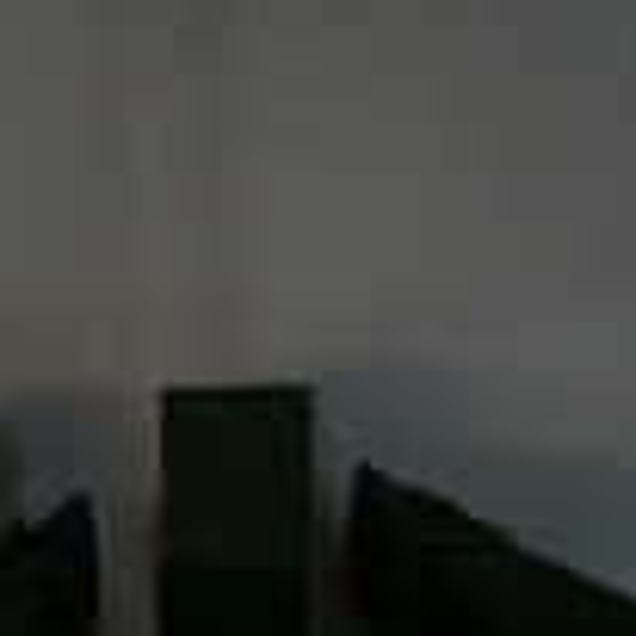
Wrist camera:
**Question:** How far from the camera would you say the spot at pixel [422, 169] is (cm)?
**Answer:** About 15.6 cm.

**Question:** Give me the range from the camera to the spot at pixel [410, 293]. Report lengths in cm.
**Answer:** That's 15.4 cm.

**Question:** How far away from the viewer does the spot at pixel [490, 182] sit (cm)?
**Answer:** That's 15.5 cm.

**Question:** What's the straight distance from the spot at pixel [89, 64] over to the spot at pixel [620, 571] (cm)?
**Answer:** About 10.2 cm.

**Question:** How far off is the spot at pixel [410, 293] from the spot at pixel [558, 577] (cm)?
**Answer:** ~5.3 cm

